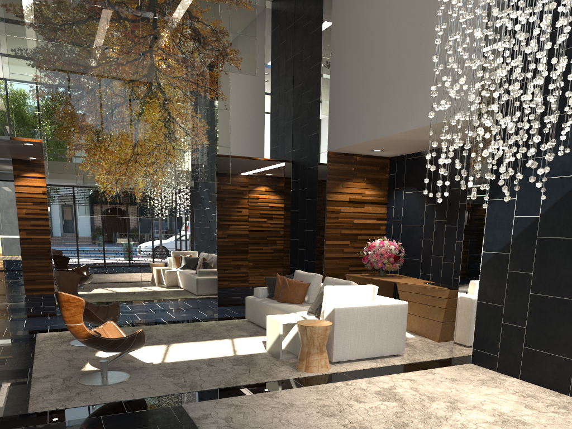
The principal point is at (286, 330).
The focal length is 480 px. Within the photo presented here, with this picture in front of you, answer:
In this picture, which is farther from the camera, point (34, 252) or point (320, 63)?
point (34, 252)

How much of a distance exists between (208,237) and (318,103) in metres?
3.03

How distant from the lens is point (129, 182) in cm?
731

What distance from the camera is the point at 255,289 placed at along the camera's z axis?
771 centimetres

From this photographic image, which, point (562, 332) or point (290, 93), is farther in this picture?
point (290, 93)

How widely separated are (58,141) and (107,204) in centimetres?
104

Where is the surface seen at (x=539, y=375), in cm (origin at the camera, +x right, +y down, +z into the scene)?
(256, 46, 485)

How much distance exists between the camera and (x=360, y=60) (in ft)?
23.4

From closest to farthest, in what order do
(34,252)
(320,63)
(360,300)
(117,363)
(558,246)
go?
1. (558,246)
2. (117,363)
3. (360,300)
4. (320,63)
5. (34,252)

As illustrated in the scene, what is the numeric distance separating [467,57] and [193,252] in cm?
615

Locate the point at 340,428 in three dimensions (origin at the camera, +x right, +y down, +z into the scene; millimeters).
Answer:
(423, 765, 3741)

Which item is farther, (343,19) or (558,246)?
(343,19)

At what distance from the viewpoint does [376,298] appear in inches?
230

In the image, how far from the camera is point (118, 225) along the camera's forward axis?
823 centimetres

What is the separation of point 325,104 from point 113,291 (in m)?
4.83

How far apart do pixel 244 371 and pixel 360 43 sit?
5.30m

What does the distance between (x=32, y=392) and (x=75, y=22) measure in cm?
533

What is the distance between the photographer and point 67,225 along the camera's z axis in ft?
25.9

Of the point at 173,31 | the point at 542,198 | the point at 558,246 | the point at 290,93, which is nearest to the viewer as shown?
the point at 542,198

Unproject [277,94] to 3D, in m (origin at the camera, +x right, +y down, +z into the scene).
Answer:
(-0.16, -4.39, 8.98)

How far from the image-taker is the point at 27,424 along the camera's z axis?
12.2 feet

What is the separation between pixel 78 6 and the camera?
6.60 meters

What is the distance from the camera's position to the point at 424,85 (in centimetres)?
599
